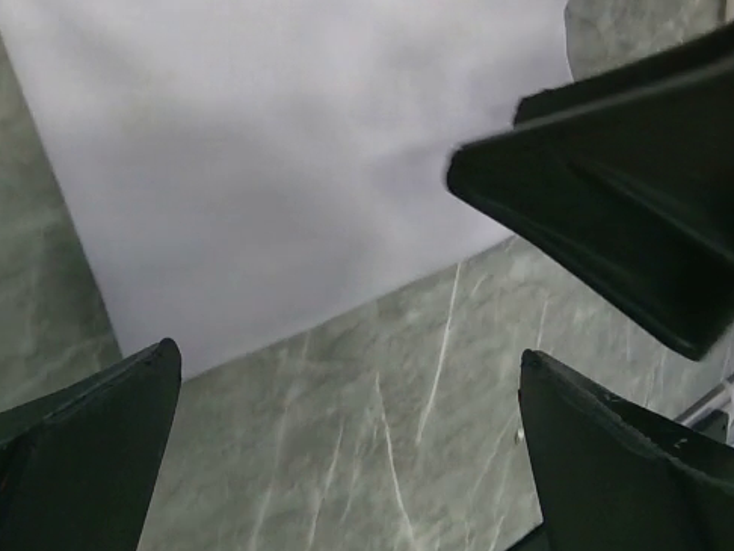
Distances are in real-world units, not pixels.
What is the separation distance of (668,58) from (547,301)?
167 mm

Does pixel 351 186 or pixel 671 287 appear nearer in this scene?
pixel 671 287

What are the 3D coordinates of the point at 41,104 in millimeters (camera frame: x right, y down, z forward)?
(-92, -48, 167)

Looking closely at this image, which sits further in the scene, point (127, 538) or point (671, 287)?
point (671, 287)

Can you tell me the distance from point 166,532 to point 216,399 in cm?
5.2

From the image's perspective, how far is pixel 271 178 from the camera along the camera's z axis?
8.45 inches

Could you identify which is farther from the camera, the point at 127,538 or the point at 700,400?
the point at 700,400

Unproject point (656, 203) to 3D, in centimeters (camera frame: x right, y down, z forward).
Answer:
(6.8, -1.7, 13.8)

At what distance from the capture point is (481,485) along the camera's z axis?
324 millimetres

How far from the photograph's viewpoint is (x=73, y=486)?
0.097 metres

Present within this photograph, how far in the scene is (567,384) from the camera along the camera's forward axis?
115mm

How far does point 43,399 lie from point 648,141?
137 millimetres

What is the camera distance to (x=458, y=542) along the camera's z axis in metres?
0.321

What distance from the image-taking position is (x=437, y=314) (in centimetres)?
27.9

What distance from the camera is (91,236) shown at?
7.11 inches

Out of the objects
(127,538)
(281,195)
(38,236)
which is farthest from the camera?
(281,195)

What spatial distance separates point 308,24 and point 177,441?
0.513ft

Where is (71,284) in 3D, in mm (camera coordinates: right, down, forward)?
(-90, 3, 180)

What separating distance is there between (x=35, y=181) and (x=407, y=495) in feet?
0.701

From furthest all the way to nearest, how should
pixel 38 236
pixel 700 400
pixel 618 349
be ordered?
1. pixel 700 400
2. pixel 618 349
3. pixel 38 236

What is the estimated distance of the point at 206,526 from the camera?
222 millimetres

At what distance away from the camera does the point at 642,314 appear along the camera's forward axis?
0.463 feet

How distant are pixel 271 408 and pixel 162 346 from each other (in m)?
0.096
